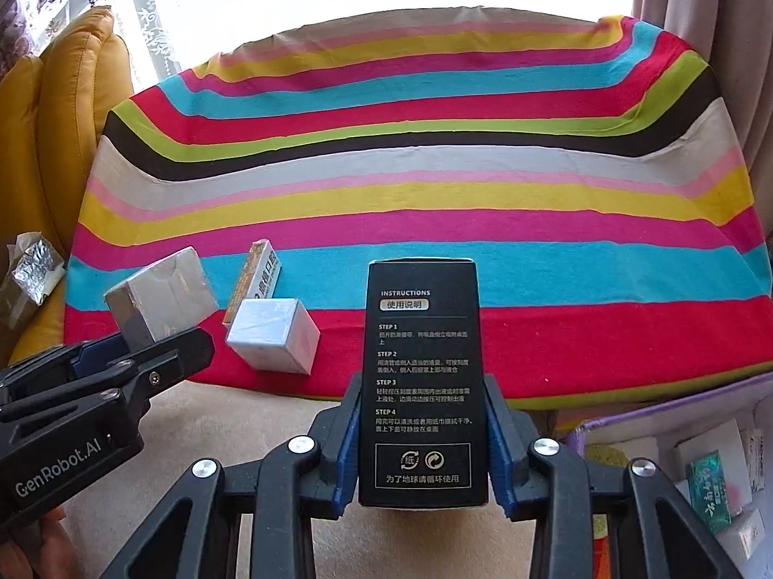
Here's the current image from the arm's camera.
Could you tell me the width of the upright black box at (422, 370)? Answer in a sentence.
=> To grasp the upright black box at (422, 370), the gripper must open about 0.037 m.
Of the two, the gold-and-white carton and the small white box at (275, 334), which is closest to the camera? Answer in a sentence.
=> Of the small white box at (275, 334) and the gold-and-white carton, the one nearer the lens is the small white box.
